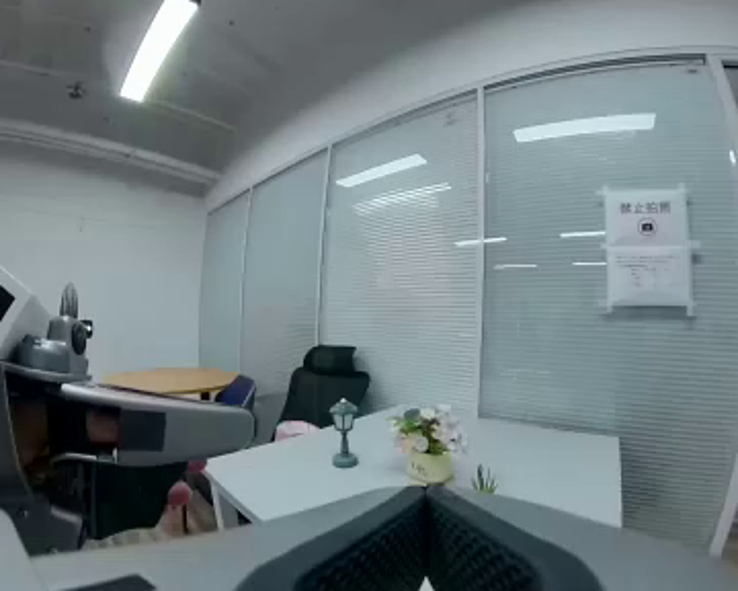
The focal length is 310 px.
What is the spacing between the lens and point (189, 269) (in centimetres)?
351.0

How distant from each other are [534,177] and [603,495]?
1.24 m

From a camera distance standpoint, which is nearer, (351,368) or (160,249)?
(351,368)

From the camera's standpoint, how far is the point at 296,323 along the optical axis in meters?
2.21

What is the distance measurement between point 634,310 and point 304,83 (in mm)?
3036

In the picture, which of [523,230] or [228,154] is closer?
[523,230]

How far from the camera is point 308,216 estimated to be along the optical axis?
2.23 metres

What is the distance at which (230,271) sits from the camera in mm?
3001

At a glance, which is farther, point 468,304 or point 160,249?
point 160,249

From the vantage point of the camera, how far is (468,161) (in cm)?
143.3

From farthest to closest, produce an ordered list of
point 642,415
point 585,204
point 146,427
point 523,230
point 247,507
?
point 523,230 > point 585,204 > point 642,415 > point 247,507 > point 146,427

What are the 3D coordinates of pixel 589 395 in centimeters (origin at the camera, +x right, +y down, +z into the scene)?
(83.5, 37.0, 95.7)

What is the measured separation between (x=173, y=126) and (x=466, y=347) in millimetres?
3876

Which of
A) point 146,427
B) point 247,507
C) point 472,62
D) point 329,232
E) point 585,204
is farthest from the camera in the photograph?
point 329,232

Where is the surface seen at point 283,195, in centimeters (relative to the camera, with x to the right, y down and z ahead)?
(-69.1, -80.0, 249.9)

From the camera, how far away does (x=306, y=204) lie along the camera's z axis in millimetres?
2273

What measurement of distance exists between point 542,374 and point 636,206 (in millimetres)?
775

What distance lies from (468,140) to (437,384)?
1.22 meters

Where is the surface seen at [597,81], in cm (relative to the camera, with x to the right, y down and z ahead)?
(96.8, -101.5, 104.0)

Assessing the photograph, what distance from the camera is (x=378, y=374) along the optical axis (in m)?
1.65

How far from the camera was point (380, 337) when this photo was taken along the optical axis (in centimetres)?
166.9

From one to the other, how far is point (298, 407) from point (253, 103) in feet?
10.85

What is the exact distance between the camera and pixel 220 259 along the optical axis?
10.541ft
